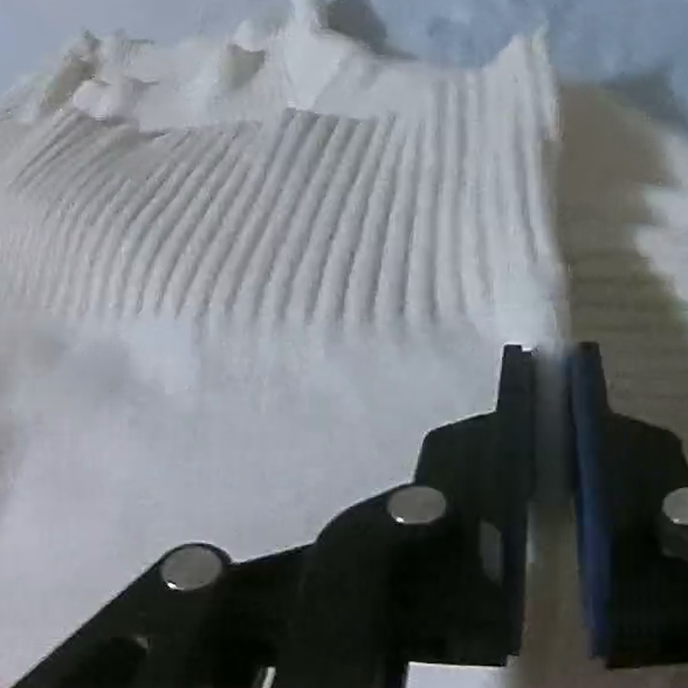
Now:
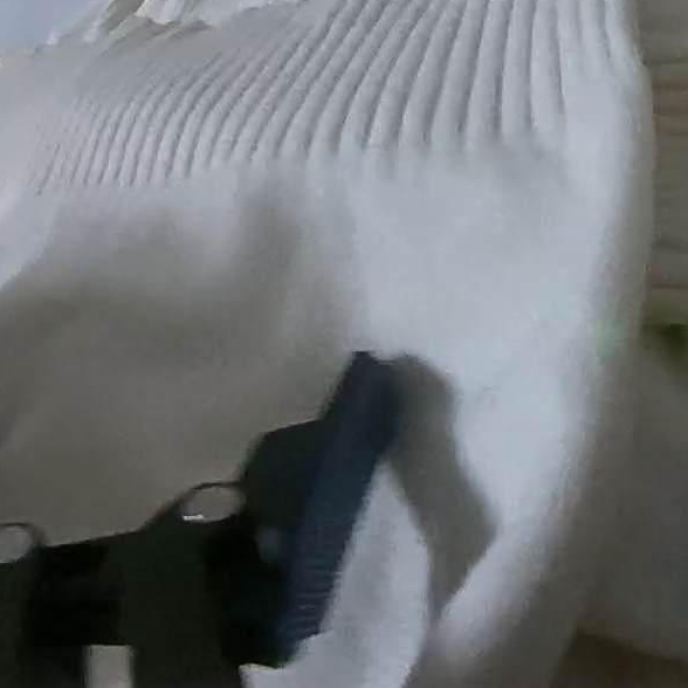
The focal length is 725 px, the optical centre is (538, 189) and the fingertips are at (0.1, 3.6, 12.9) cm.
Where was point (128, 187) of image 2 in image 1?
[82, 315]
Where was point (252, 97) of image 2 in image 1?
[195, 238]
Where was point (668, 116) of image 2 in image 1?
[585, 309]
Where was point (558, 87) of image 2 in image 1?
[486, 276]
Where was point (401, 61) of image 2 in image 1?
[340, 222]
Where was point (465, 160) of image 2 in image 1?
[404, 345]
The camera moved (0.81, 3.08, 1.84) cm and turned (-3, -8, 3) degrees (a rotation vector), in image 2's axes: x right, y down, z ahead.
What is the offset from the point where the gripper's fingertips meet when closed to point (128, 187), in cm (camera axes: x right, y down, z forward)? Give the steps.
Match in image 1: (82, 315)
Lens distortion: too large to triangulate
Estimated depth ≈ 16.2 cm
Right of the camera ≈ -10.4 cm
Down from the camera ≈ 0.0 cm
Offset = (right, down, depth) - fingertips = (-10.4, 0.0, 16.2) - (0.1, 3.6, 12.9) = (-10.5, -3.6, 3.3) cm
Is that point where the fingertips would close? no
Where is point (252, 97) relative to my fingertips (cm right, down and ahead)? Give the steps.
Match in image 1: (195, 238)
Lens distortion: too large to triangulate
Estimated depth ≈ 16.3 cm
Right of the camera ≈ -6.9 cm
Down from the camera ≈ -2.2 cm
Offset = (right, down, depth) - fingertips = (-6.9, -2.2, 16.3) - (0.1, 3.6, 12.9) = (-7.0, -5.8, 3.4) cm
Is that point where the fingertips would close? no
